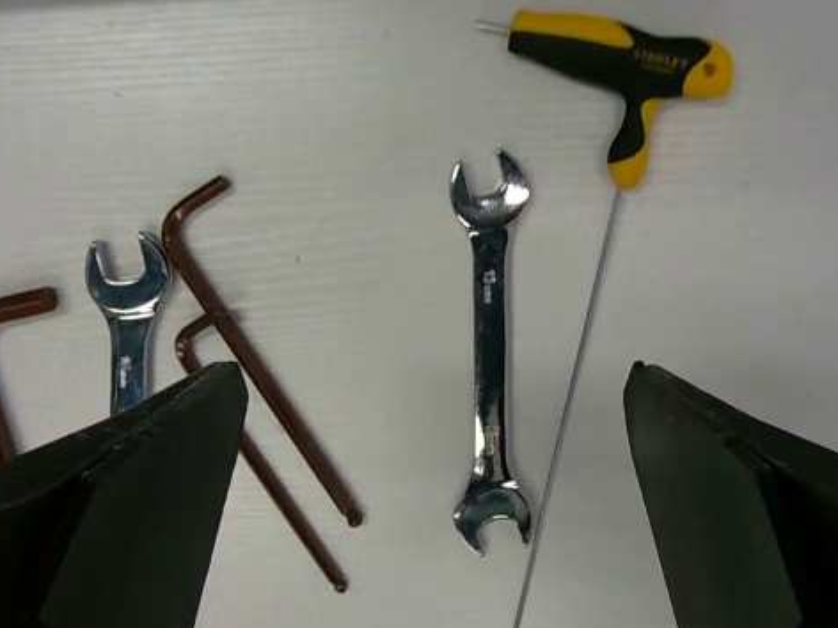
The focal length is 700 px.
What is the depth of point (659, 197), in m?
0.255
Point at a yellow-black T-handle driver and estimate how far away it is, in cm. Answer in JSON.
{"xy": [624, 61], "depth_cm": 23.5}
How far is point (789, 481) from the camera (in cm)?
8.1
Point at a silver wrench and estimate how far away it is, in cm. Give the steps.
Location: (489, 373)
Edge pixels: (490, 194), (491, 522)
Span in pixels = √((491 - 490)² + (522 - 194)²) = 328 px
Actual span ≈ 12.8 cm
Depth = focal length · actual span / span in pixels = 700 · 12.8 / 328 = 27.3 cm
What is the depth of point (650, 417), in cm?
12.8
